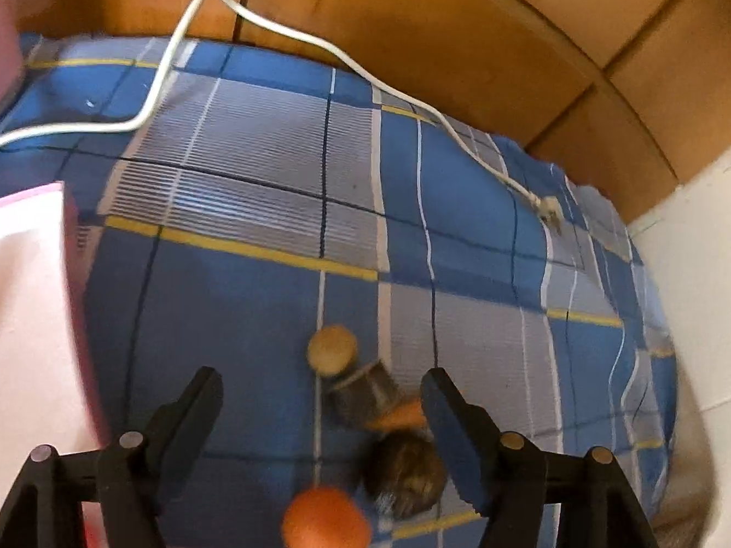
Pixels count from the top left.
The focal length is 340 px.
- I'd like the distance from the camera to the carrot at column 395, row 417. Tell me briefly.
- Close to 159mm.
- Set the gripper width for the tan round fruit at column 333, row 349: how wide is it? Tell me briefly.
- Maybe 24mm.
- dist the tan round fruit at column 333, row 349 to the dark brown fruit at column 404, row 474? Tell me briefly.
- Just about 71mm.
